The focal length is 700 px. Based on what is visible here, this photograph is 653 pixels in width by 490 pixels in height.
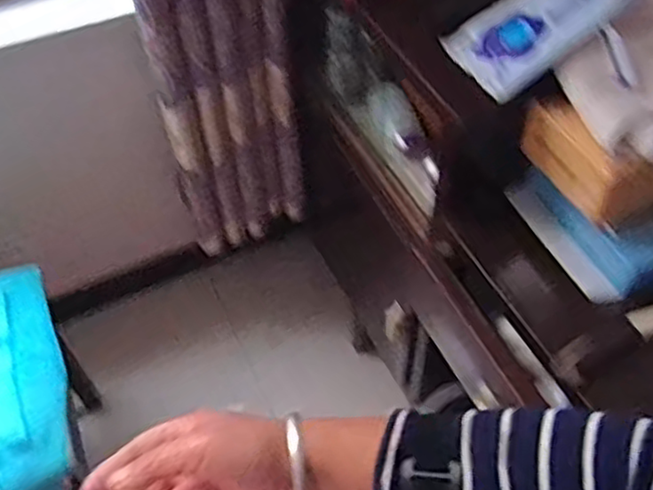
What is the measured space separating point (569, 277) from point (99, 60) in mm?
1048

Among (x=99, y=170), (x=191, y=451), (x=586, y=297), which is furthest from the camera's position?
(x=99, y=170)

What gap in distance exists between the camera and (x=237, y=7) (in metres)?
1.09

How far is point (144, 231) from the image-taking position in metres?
1.60

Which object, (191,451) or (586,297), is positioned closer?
(191,451)

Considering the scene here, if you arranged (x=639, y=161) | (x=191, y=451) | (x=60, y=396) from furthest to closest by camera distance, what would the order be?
(x=60, y=396)
(x=639, y=161)
(x=191, y=451)

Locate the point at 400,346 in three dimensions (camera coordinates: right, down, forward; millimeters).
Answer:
(131, 170, 1216)

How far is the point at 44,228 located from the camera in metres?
1.53

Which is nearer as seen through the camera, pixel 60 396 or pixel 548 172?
pixel 548 172

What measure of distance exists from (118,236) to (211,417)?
1.19 m

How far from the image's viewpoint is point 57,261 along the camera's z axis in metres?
1.55

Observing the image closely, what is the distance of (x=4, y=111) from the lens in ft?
4.65

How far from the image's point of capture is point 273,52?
118.2 cm

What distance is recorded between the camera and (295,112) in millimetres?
1287

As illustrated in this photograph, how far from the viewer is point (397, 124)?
1049mm

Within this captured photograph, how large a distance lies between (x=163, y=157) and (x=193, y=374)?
514mm

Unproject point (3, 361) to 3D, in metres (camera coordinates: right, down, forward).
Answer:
(-0.487, 0.172, 1.110)

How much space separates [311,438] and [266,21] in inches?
33.38

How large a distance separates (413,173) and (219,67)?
1.239ft

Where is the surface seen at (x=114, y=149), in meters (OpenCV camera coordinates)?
(-0.450, -0.210, 1.519)

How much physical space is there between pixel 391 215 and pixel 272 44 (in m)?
0.38

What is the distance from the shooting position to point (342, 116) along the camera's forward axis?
1136 mm
